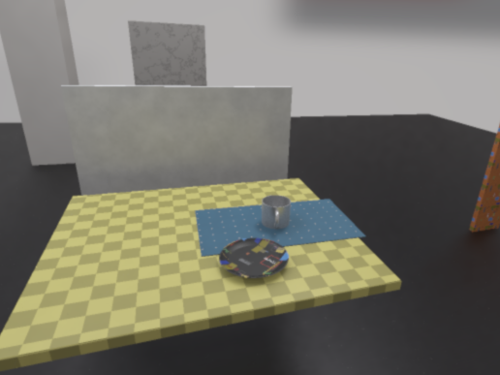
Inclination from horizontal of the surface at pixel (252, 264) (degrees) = 0°
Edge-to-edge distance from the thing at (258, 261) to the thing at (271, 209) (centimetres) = 5.5cm
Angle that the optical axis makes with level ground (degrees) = 23°
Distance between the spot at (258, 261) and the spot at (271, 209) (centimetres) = 17.8cm
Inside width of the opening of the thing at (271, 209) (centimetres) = 8.1cm
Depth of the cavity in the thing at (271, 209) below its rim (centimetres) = 6.8cm
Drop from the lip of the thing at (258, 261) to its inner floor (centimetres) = 1.0cm
